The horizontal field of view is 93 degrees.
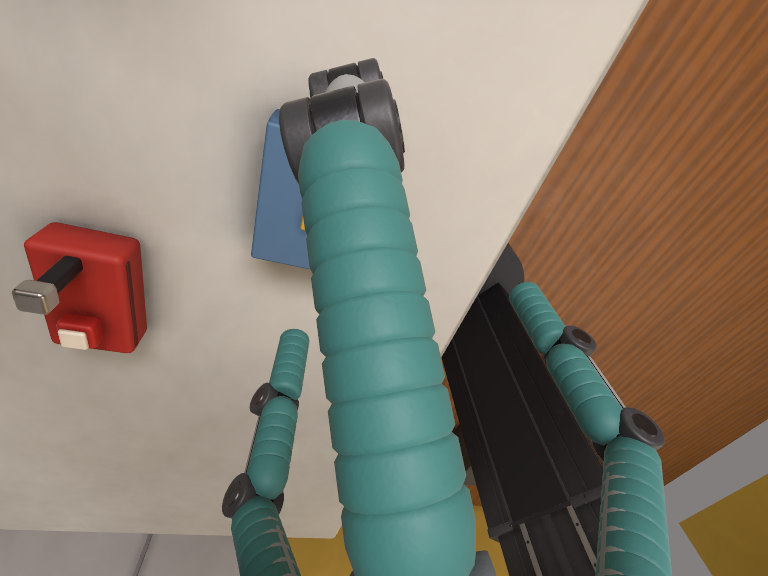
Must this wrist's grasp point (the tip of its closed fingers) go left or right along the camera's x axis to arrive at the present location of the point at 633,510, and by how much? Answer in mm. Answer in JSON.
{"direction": "right", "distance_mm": 63}

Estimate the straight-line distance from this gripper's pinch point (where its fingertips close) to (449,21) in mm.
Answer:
269

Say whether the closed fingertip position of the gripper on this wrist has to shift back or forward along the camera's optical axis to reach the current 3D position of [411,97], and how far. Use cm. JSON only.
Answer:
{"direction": "forward", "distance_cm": 17.9}

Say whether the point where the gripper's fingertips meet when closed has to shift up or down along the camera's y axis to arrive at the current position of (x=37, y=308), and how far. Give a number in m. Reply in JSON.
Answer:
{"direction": "down", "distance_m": 0.032}

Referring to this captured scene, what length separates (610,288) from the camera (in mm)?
1522

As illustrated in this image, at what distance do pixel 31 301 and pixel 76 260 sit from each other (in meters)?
0.063

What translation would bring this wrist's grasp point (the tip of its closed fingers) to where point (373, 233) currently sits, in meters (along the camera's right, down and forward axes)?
(-0.006, 0.006, -0.129)

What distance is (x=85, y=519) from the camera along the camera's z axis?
0.819 meters

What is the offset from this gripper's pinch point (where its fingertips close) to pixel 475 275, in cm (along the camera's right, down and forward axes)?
(11.8, -0.4, 31.7)

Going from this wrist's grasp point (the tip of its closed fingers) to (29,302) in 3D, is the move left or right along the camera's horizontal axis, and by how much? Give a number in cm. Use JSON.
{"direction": "left", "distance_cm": 31.7}

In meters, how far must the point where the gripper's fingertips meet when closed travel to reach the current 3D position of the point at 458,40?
0.268

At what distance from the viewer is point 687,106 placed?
43.40 inches

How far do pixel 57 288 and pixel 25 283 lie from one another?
0.079 ft

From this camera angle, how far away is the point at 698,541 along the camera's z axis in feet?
10.307

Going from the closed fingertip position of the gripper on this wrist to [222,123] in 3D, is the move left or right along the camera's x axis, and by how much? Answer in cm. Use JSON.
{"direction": "left", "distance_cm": 16.1}

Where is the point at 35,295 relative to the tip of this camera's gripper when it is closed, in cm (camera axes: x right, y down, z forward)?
(-31.0, 2.0, 14.5)

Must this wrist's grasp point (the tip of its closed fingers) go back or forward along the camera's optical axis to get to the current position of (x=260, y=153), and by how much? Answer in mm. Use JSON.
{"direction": "forward", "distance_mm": 200}

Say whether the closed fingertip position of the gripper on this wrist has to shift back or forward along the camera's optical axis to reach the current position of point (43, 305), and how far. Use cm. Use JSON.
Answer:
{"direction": "forward", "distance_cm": 15.2}

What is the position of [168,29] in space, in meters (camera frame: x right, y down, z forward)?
(-0.182, -0.218, 0.309)

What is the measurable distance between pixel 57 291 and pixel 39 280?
0.64 inches
